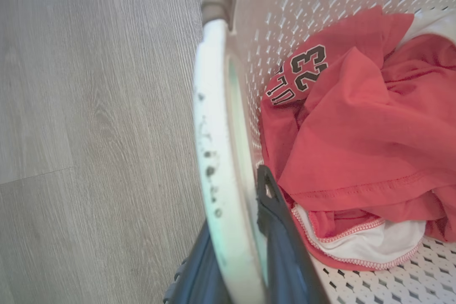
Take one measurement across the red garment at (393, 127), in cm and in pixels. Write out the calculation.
Physical size ≈ 16.2 cm
Endpoints: (390, 220), (397, 14)
Apparent size = √((397 − 390)² + (220 − 14)²) = 206 px
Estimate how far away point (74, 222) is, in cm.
36.1
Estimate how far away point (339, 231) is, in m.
0.16
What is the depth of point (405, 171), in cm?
14.0
